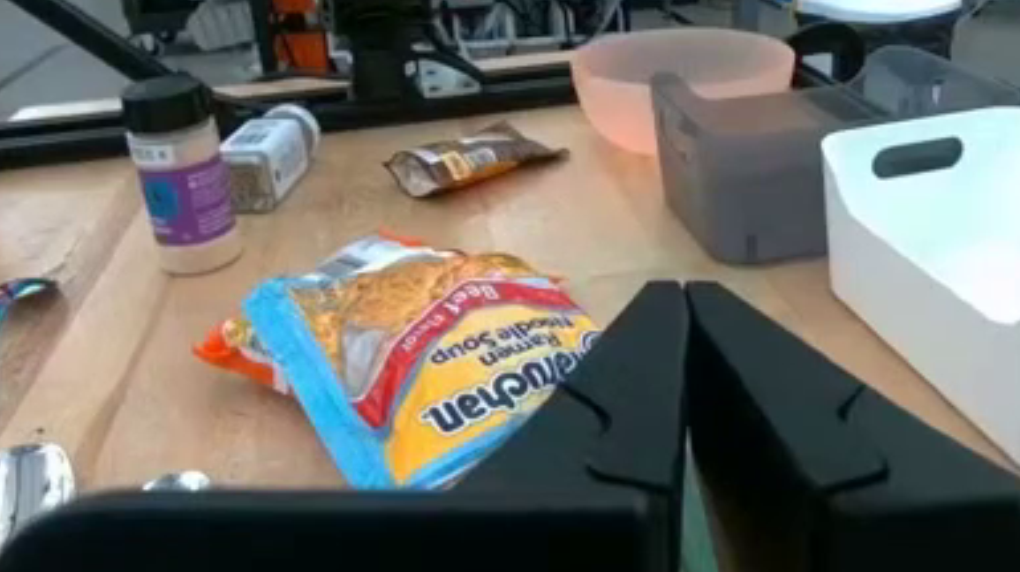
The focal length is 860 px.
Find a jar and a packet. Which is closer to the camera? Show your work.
Jar: at (162, 104), depth ≈ 46.7 cm
Packet: at (422, 337), depth ≈ 33.2 cm
Comparison: 33.2 < 46.7
Closer: packet
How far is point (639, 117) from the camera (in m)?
0.634
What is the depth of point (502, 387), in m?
0.314
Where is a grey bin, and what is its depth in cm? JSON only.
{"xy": [735, 144], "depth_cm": 46.5}
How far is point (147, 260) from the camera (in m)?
0.528
